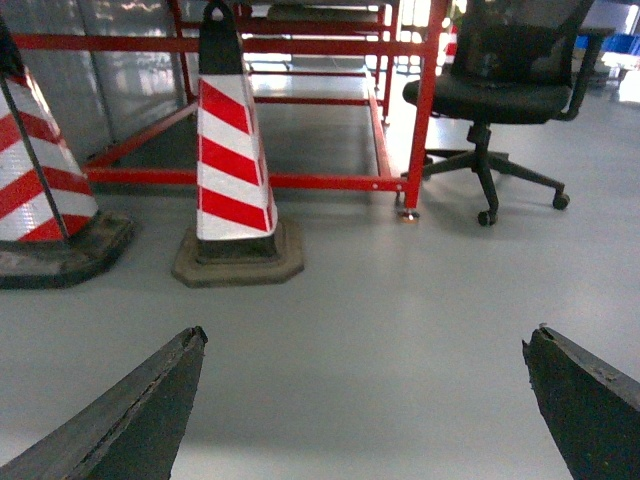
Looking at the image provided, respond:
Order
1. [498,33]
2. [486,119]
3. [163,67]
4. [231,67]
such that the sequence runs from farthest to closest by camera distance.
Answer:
1. [163,67]
2. [498,33]
3. [486,119]
4. [231,67]

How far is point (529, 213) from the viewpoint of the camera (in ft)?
4.85

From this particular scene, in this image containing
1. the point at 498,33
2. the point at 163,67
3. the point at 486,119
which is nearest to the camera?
the point at 486,119

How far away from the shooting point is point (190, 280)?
3.449 ft

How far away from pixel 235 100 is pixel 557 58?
3.752 feet

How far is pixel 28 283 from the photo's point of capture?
40.78 inches

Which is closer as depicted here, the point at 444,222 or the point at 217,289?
the point at 217,289

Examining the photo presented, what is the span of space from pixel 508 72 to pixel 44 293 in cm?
168.4

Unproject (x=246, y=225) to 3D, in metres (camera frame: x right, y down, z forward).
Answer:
(-0.215, -0.061, 1.077)

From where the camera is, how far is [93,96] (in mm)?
1692

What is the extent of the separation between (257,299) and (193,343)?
37.57 inches

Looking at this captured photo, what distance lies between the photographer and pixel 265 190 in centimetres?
108.1

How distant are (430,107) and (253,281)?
735 millimetres

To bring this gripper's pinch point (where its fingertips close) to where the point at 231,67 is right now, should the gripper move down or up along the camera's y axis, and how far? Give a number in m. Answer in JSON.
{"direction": "up", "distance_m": 0.443}

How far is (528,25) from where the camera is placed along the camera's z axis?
1399 mm

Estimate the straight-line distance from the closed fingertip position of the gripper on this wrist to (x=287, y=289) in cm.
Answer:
97.3

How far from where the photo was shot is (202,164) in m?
1.00

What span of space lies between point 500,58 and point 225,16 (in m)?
1.08

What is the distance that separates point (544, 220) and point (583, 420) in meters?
1.54

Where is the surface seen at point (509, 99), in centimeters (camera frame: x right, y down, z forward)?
(53.9, -43.9, 117.0)

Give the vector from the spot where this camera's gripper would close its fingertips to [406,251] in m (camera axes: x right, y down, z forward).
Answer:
(0.239, -0.013, 1.138)

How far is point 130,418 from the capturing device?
6.8cm

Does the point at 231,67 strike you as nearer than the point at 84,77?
Yes

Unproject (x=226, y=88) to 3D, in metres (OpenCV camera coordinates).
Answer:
(-0.235, -0.378, 0.941)

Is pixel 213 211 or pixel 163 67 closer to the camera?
pixel 213 211

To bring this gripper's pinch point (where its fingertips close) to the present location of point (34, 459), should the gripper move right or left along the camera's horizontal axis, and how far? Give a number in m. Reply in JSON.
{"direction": "left", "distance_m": 0.052}

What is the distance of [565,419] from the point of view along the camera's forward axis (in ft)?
0.28
